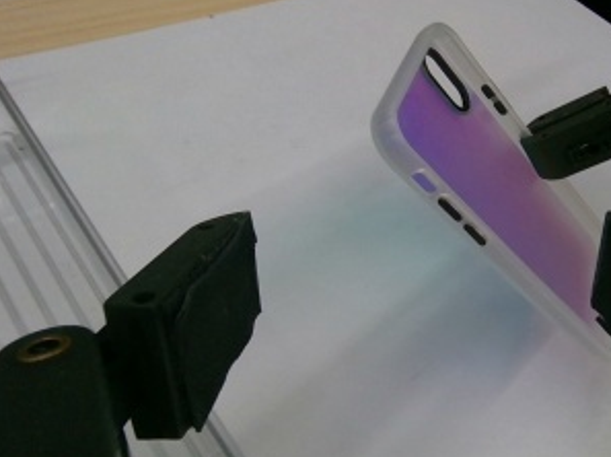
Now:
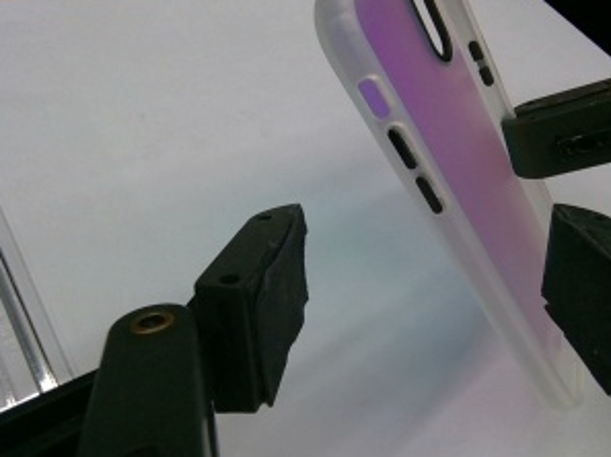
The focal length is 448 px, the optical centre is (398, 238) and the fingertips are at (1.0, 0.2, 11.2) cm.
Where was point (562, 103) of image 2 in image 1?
[567, 117]
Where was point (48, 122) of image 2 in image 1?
[108, 158]
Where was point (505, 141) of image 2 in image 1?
[526, 153]
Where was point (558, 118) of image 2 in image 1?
[566, 132]
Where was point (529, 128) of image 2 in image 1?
[544, 144]
